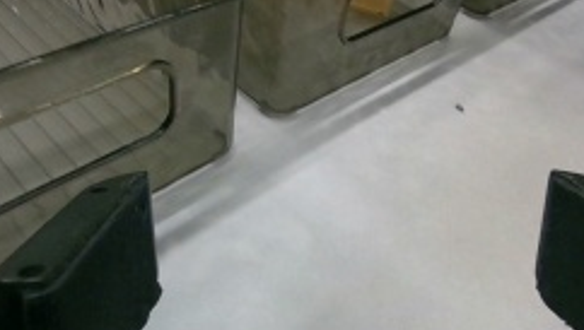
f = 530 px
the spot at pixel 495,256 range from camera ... 8.1 inches
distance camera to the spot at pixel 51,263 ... 2.7 inches
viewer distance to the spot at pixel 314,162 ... 9.1 inches
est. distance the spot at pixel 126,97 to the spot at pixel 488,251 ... 6.8 inches
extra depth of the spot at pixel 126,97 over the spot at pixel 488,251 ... 1.4 inches
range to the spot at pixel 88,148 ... 8.6 inches
